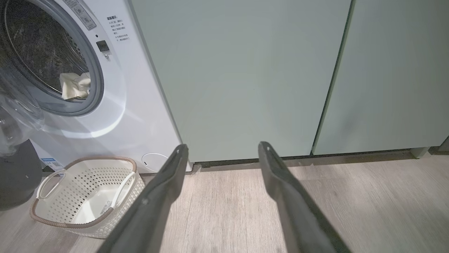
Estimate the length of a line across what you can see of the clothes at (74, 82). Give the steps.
Actual size: about 8.4 cm
Endpoints: (74, 72), (76, 97)
Size in the image = sqrt((76 - 74)^2 + (97 - 72)^2) = 25 px
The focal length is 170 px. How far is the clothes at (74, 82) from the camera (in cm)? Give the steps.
Depth = focal length * actual size / size in the image = 170 * 8.4 / 25 = 57.1 cm
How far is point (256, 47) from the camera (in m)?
0.36
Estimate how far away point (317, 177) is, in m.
0.61
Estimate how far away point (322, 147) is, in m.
0.56
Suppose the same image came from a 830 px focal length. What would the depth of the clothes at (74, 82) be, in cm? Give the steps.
Depth = focal length * actual size / size in the image = 830 * 8.4 / 25 = 278.9 cm
